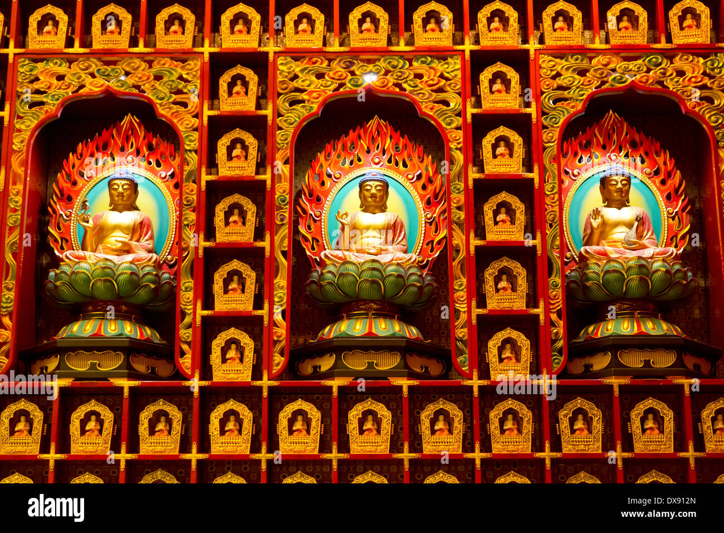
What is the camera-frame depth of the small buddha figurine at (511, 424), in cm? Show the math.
Edge pixels: (510, 412), (510, 436)
Actual size across the view ≈ 18.8 cm
Size in the image = 436 − 412 = 24 px
Focal length ≈ 1150 px
Distance = focal length × actual size / size in the image = 1150 × 18.8 / 24 = 900.8 cm
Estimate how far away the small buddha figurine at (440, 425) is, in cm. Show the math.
Edge pixels: (442, 412), (442, 437)
Actual size across the view ≈ 19.5 cm
Size in the image = 437 − 412 = 25 px
Distance = focal length × actual size / size in the image = 1150 × 19.5 / 25 = 897.0 cm
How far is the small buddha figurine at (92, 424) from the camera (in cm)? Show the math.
Edge pixels: (92, 414), (91, 438)
Actual size across the view ≈ 18.7 cm
Size in the image = √((92 − 91)² + (438 − 414)²) = 24 px
Distance = focal length × actual size / size in the image = 1150 × 18.7 / 24 = 896.0 cm
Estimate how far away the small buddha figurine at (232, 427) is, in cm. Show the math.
Edge pixels: (232, 414), (232, 437)
Actual size across the view ≈ 17.4 cm
Size in the image = 437 − 414 = 23 px
Distance = focal length × actual size / size in the image = 1150 × 17.4 / 23 = 870.0 cm
